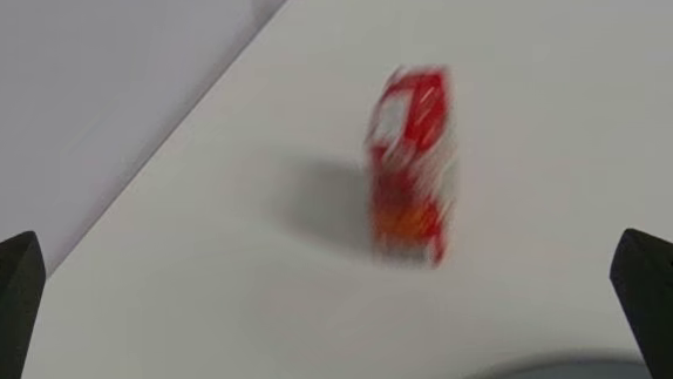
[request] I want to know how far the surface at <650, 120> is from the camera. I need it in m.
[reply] 0.442
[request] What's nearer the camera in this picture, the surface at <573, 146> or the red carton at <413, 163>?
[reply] red carton at <413, 163>
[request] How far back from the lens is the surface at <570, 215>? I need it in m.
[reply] 0.405
